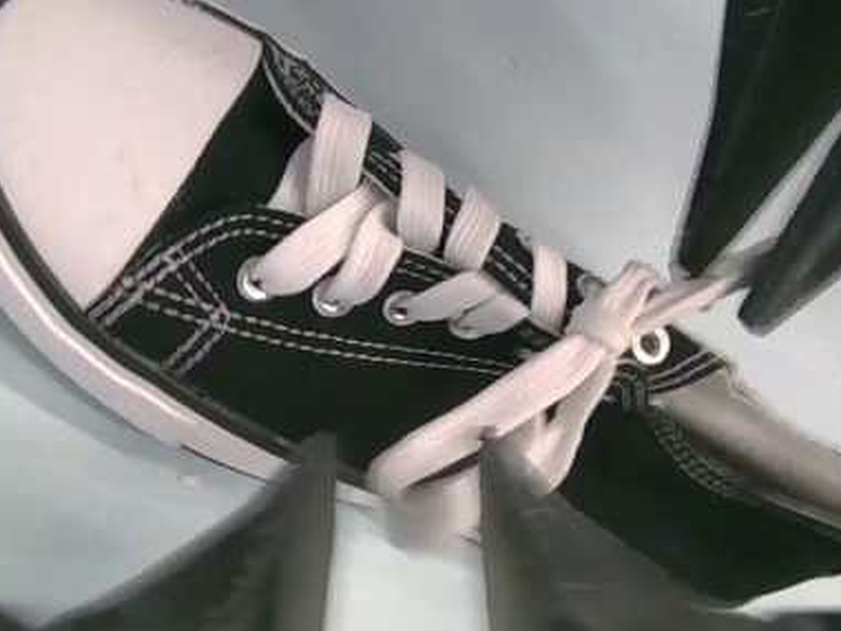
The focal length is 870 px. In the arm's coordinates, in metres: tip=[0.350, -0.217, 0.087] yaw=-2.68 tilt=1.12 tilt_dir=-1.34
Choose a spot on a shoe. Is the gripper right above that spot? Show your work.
Shoe: pixel (217, 246)
Where the gripper would land: (275, 479)
Gap right in the picture: about -0.026 m
Gap up in the picture: about 0.044 m
Picture right, in the arm's axes = (cos(yaw), sin(yaw)) = (cos(-2.68), sin(-2.68)) = (-0.895, -0.445)
Picture up, in the arm's axes = (-sin(yaw), cos(yaw)) = (0.445, -0.895)
Move = gap right * picture right + gap up * picture up = -0.026 * (-0.895, -0.445) + 0.044 * (0.445, -0.895) = (0.043, -0.028) m
New position = tip + move = (0.350, -0.217) + (0.043, -0.028) = (0.393, -0.245) m
Distance to move = sqrt(0.043^2 + (-0.028)^2) = 0.051 m
Lined up (within 0.02 m)? 0.051 >= 0.02, so no
